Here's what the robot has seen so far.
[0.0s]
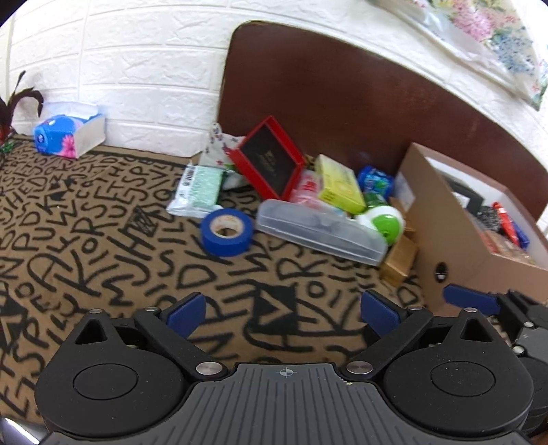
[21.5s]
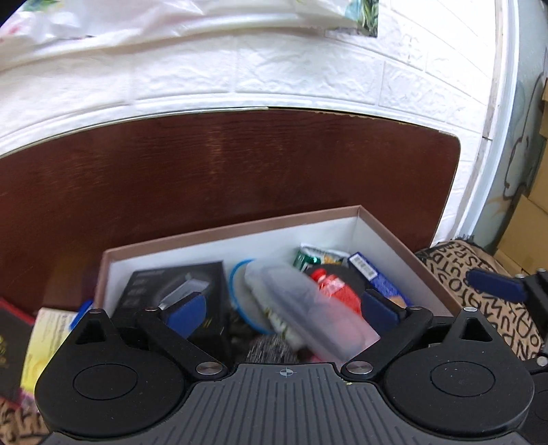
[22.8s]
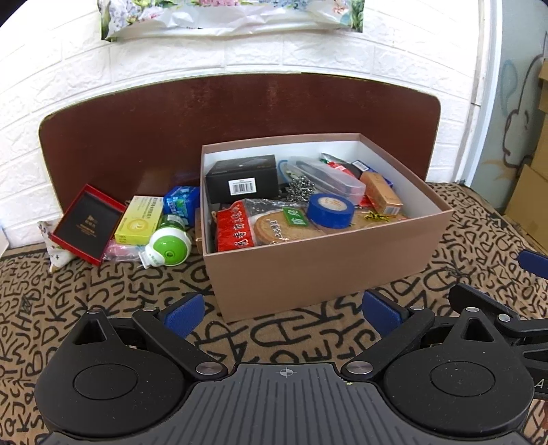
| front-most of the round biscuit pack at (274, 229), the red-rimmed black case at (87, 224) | the round biscuit pack |
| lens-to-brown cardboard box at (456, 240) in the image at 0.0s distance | 25.3 centimeters |
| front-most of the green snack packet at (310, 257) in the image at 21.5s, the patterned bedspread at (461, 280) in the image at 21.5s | the green snack packet |
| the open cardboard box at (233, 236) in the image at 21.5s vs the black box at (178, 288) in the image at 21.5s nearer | the black box |
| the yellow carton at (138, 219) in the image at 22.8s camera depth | 37.3 centimeters |
